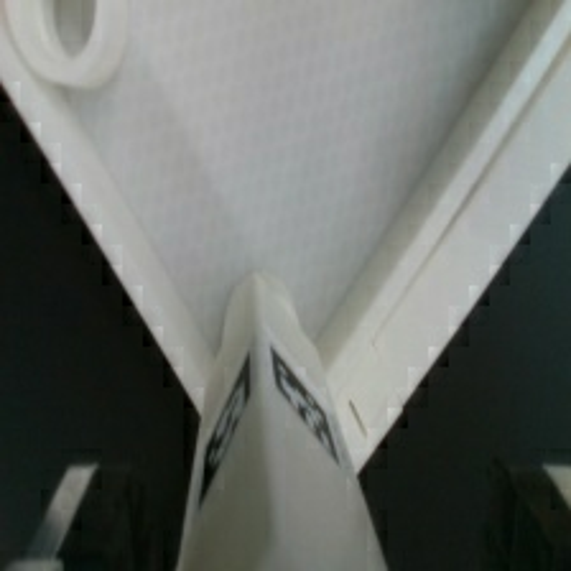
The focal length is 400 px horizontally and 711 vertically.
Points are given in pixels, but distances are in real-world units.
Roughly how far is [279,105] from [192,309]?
6.2 cm

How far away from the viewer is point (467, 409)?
198 millimetres

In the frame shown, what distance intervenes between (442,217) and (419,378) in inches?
1.48

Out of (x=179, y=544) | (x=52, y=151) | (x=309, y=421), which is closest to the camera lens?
(x=309, y=421)

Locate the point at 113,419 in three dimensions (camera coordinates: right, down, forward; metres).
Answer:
(-0.078, 0.035, 0.179)

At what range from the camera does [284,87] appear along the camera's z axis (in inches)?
6.64

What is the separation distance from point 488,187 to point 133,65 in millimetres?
143

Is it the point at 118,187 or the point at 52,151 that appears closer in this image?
the point at 52,151

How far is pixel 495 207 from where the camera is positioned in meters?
0.160

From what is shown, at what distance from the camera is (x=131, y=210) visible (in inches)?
6.57

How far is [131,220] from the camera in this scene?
16.3 cm

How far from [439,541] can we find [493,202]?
4.03 inches

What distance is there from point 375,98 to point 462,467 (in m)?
0.112

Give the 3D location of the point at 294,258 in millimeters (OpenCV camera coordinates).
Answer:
(2, -6, 177)

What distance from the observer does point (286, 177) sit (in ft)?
0.567

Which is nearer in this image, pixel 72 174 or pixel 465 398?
pixel 72 174

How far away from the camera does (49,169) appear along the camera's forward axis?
0.164 metres

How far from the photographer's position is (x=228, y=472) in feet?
0.238

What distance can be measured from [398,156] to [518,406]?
0.097m

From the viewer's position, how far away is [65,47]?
0.156 m

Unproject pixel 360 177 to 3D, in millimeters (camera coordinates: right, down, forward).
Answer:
(31, -26, 177)

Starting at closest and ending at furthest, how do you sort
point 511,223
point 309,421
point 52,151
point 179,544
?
1. point 309,421
2. point 52,151
3. point 511,223
4. point 179,544
